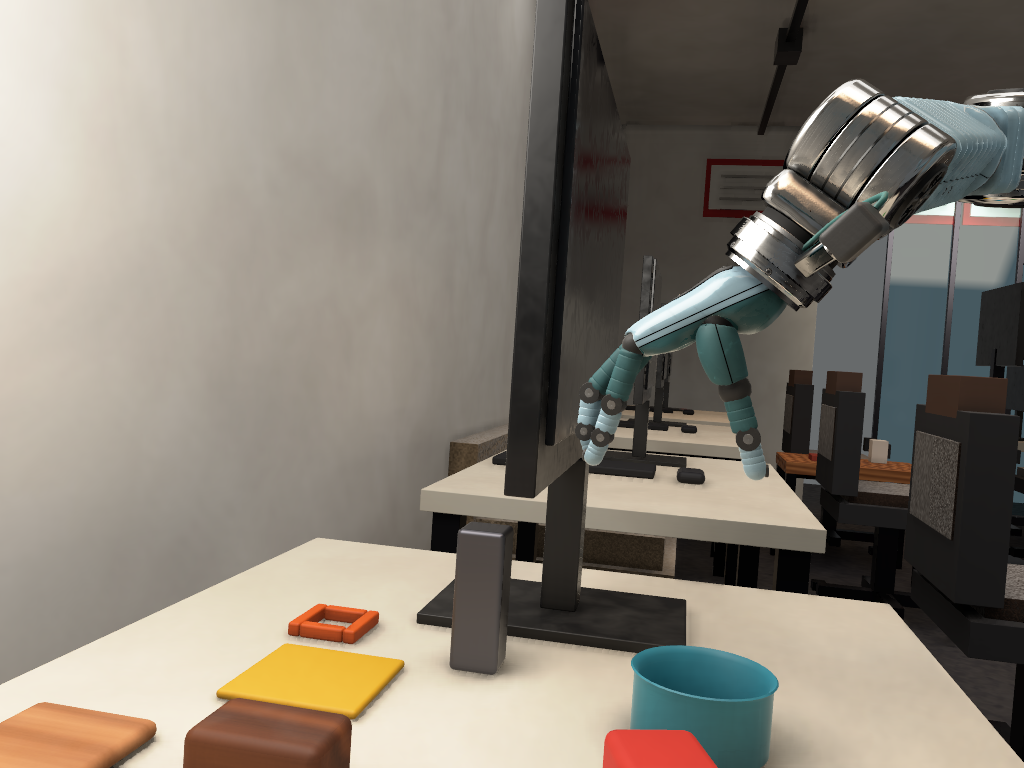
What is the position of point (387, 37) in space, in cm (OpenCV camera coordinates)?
(-30.4, -84.5, 205.6)

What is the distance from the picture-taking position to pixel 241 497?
5.006 feet

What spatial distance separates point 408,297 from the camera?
2347 mm

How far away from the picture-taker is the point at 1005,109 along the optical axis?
0.63 metres

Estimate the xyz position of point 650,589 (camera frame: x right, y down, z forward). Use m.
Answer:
(0.179, 0.265, 1.088)

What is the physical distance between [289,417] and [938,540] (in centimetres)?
151.3

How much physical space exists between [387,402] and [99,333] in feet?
3.75

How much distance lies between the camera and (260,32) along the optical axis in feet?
4.84

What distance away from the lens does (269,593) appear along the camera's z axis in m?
0.96

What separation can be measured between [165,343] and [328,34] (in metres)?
0.82

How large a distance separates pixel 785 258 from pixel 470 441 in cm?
249.5

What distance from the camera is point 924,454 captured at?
2137mm

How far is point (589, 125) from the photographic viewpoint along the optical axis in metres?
0.74

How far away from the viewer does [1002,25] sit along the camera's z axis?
15.044 ft

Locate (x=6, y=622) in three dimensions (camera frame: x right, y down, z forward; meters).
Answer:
(-0.603, 0.284, 1.005)

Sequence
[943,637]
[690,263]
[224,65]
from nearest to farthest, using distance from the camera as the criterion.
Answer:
[224,65] < [943,637] < [690,263]

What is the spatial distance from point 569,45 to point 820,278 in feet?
1.02

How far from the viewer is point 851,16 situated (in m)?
4.60

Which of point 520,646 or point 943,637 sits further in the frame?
point 943,637

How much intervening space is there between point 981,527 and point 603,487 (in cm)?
82.1

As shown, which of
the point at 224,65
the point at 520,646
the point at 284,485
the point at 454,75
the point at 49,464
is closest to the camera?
the point at 520,646

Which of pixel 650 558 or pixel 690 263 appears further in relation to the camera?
pixel 690 263

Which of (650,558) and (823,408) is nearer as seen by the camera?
(650,558)
